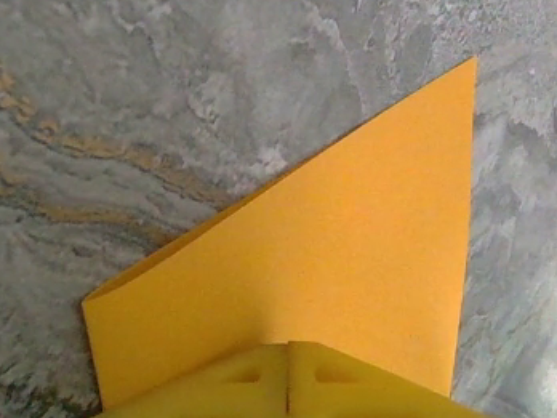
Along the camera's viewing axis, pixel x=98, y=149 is 62mm out.
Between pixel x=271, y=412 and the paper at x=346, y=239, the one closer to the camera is pixel x=271, y=412.
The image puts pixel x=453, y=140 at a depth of 131mm.
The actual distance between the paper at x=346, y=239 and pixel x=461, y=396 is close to 110mm.
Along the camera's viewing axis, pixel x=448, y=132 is 129mm out.
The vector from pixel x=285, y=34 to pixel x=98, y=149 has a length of 30mm.
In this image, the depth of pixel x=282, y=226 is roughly 90mm.
